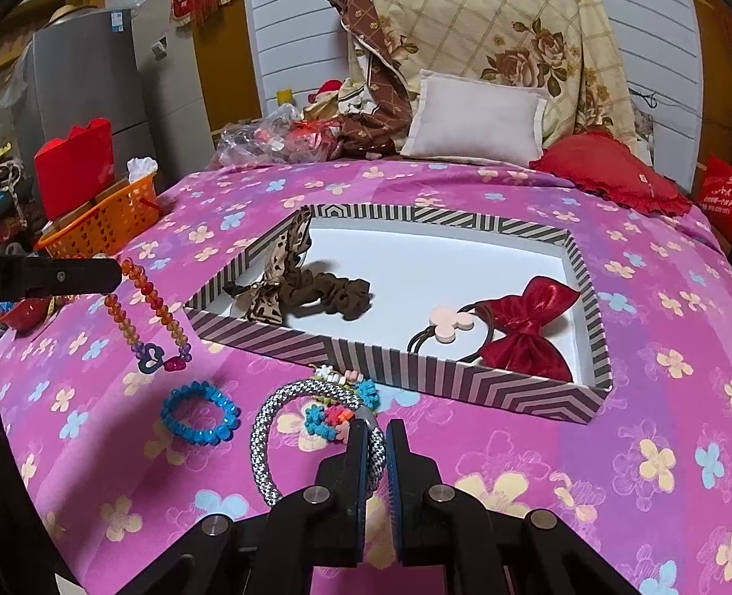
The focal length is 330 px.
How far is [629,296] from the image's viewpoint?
10.64 inches

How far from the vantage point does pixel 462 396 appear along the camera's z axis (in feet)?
0.63

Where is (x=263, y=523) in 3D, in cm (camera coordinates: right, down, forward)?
(-2.6, 5.5, 6.5)

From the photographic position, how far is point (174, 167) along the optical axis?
1.55 meters

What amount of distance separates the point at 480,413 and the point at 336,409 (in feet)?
0.30

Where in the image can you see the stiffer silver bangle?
(270, 448)

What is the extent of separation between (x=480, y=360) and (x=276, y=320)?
154 millimetres

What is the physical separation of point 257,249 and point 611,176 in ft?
2.32

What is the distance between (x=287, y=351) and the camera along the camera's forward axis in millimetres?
231

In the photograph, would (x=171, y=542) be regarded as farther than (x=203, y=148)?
No

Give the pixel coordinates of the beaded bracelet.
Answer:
(150, 315)

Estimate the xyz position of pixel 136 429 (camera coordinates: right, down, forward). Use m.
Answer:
(-0.183, 0.096, 0.197)

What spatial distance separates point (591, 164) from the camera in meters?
0.57

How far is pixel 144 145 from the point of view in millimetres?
1150

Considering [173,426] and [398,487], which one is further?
[173,426]

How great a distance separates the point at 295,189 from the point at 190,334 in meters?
0.43

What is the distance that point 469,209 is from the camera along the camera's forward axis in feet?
1.51

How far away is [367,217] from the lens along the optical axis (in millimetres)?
399

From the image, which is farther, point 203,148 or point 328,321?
point 203,148
